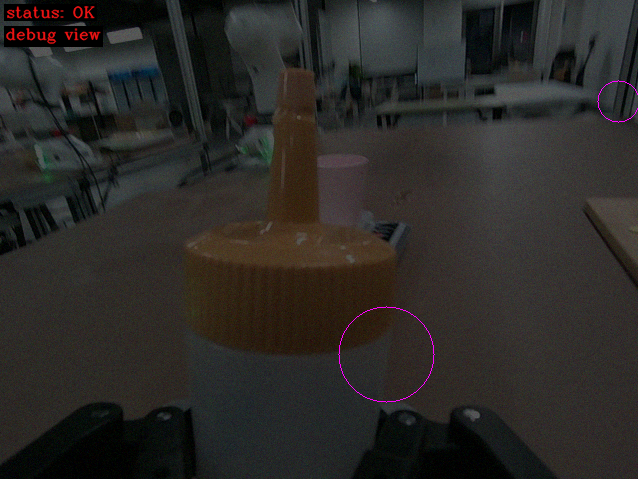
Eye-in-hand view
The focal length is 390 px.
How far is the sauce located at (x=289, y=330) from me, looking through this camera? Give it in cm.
8.3 cm
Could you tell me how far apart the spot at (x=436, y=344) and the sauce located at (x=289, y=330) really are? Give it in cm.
27.6 cm
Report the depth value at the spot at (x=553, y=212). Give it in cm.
58.1 cm
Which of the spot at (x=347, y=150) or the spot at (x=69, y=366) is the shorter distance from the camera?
The spot at (x=69, y=366)
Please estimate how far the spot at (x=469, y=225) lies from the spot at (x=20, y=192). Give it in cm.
136.9 cm
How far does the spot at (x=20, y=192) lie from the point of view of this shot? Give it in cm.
123.2 cm
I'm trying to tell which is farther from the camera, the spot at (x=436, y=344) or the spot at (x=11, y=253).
The spot at (x=11, y=253)
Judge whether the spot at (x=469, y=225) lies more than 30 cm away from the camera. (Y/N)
Y
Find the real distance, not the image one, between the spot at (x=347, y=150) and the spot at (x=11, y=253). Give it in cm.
89.4 cm
